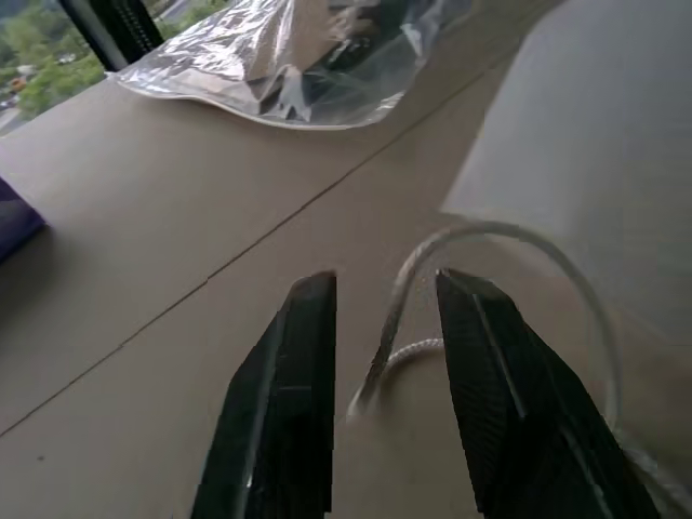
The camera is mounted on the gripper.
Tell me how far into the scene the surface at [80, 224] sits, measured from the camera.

The surface at [80, 224] sits about 24.7 cm away.

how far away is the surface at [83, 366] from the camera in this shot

Roughly 17.5 cm.

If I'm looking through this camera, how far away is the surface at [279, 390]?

6.1 cm, roughly.

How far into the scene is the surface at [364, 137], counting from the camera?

Its depth is about 21.2 cm.

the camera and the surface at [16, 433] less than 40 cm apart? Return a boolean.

true

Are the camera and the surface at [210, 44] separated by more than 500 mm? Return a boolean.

false

